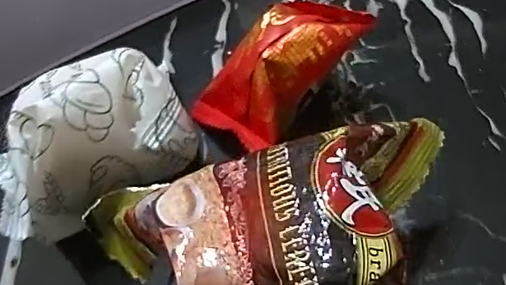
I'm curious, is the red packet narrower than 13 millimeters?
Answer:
no
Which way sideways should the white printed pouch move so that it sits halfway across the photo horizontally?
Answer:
right
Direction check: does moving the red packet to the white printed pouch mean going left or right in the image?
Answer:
left
